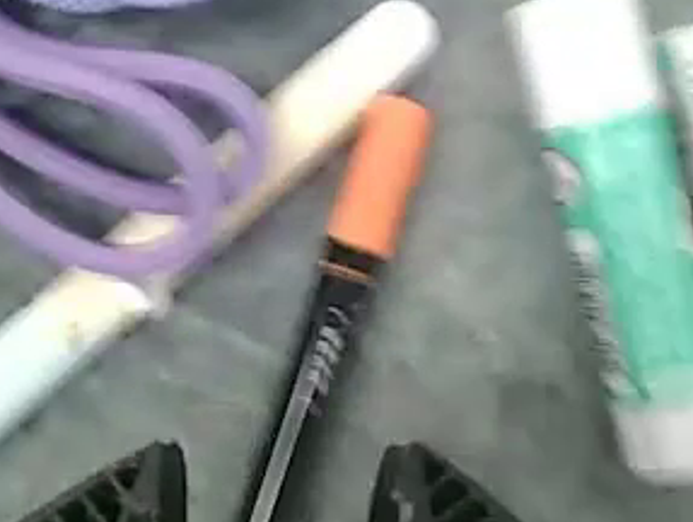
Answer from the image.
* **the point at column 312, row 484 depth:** 18.8 centimeters
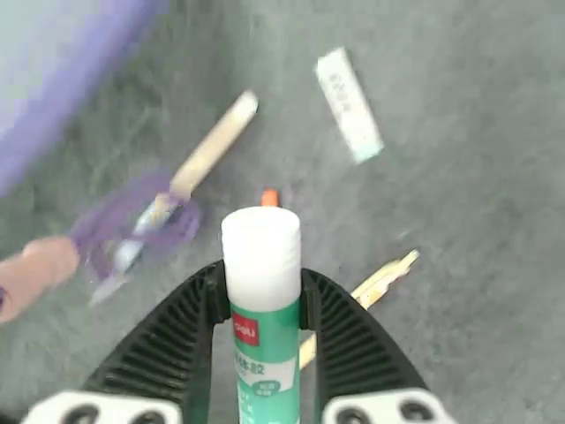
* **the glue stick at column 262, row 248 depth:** 10.9 centimeters
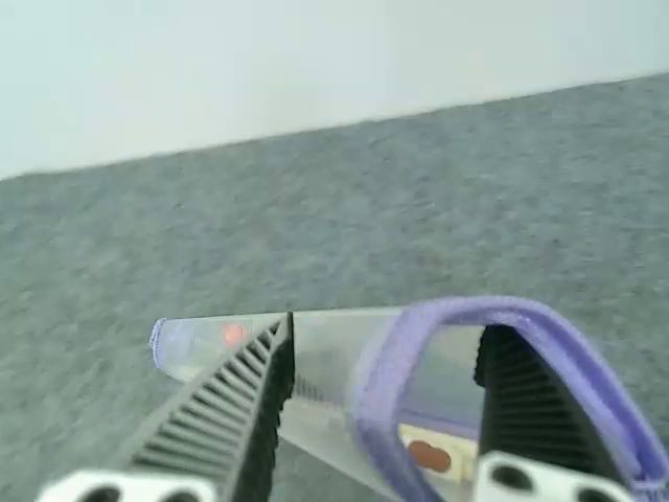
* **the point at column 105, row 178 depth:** 43.2 centimeters
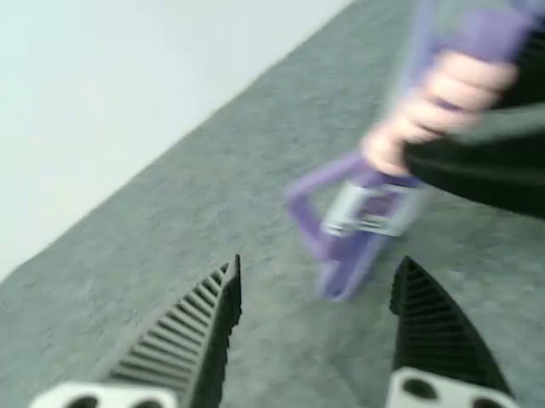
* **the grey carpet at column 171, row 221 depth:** 43.6 centimeters
